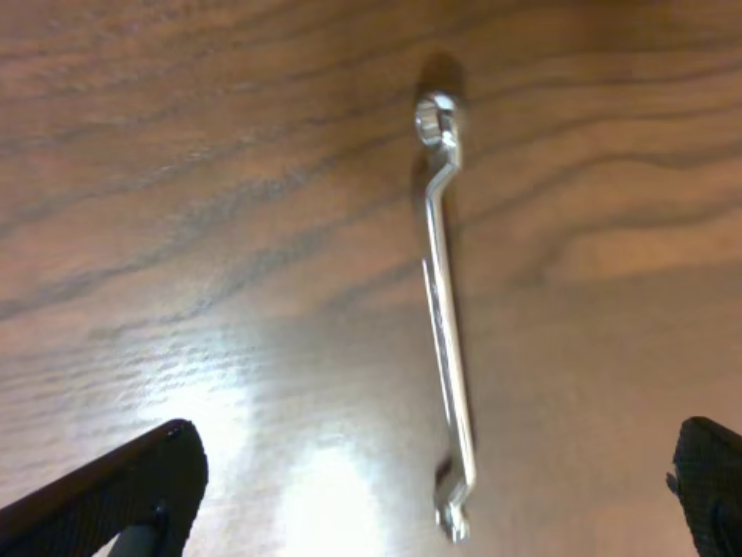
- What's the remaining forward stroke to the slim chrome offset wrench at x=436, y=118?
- Approx. 3.7 inches.
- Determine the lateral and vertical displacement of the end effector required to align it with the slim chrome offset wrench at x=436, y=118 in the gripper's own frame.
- Right by 0.1 inches, up by 2.0 inches.
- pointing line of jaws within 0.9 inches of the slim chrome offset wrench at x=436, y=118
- no
